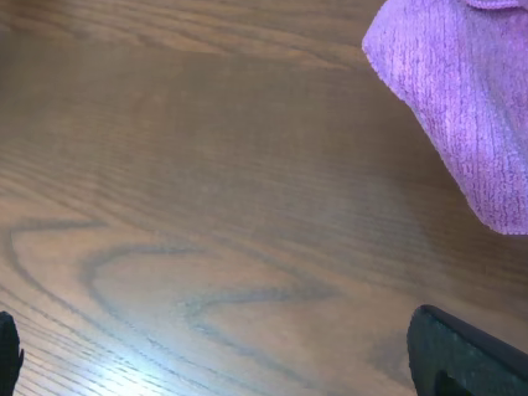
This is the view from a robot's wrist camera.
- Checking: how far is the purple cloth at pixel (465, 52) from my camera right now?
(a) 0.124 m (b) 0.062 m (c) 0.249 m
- c
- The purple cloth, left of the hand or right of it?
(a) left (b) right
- b
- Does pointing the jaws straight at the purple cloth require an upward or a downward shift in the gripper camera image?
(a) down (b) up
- b
